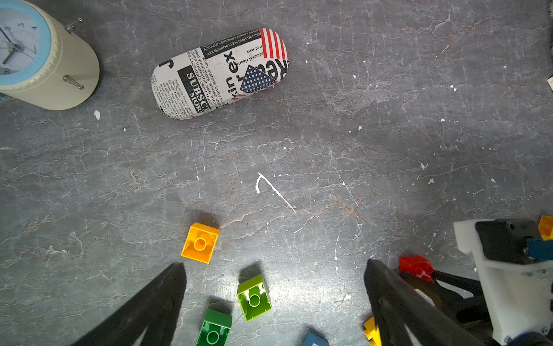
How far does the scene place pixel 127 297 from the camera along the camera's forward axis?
221 mm

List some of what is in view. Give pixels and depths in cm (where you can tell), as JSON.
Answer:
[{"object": "newsprint-patterned oval case", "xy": [219, 73], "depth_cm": 21.3}, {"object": "pale blue round alarm clock", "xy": [35, 56]}]

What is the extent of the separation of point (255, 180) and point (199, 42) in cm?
17.9

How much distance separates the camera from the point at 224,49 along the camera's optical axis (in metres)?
0.21

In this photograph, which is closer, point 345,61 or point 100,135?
point 100,135

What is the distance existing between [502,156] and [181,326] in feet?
1.69

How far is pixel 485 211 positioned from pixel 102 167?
1.742 ft

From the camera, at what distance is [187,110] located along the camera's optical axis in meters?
0.22

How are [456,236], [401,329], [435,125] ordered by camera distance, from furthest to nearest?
[435,125], [456,236], [401,329]

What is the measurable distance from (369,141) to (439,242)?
0.17 m

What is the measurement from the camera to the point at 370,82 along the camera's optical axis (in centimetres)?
27.9

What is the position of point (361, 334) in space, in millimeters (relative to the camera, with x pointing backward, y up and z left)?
(-258, -211, -114)

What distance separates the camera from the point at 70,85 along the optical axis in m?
0.20

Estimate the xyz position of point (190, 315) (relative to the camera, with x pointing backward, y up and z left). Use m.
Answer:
(-0.229, -0.167, 0.102)

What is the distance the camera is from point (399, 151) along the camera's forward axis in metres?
0.28

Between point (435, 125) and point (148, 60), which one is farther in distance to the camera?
point (435, 125)

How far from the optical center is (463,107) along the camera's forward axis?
0.30m

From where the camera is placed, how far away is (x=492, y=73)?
1.022 feet
